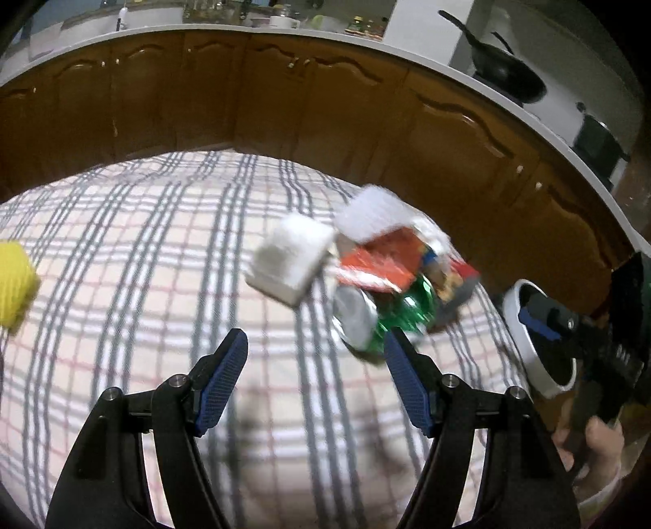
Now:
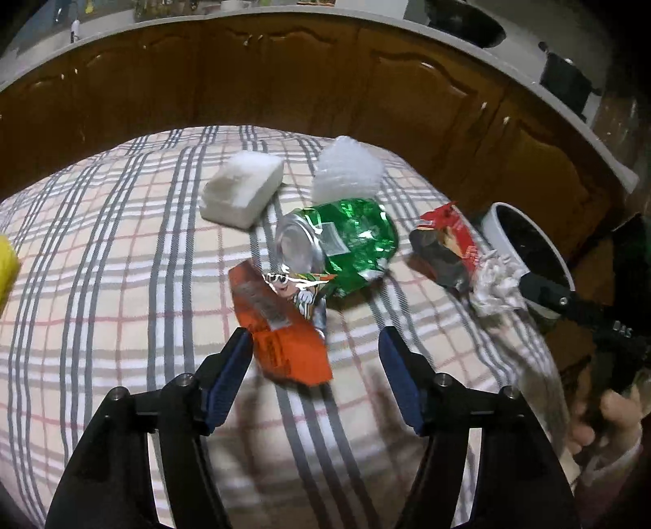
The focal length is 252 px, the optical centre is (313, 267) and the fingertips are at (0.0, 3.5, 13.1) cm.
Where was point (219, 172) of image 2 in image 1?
[266, 232]
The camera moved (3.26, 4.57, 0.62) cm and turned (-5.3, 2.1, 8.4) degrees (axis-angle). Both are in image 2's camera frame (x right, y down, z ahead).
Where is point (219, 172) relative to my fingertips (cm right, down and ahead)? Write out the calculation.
Same point in image 1: (266, 232)
Lens distortion: too large to triangulate
Depth by eye ~ 19.8 cm
Right of the camera ~ -8.2 cm
Down from the camera ~ -8.3 cm
Offset = (right, down, depth) - fingertips = (-8.2, -8.3, 19.8) - (0.0, 3.5, 13.1) = (-8.2, -11.8, 6.7) cm
Between the fingers? no
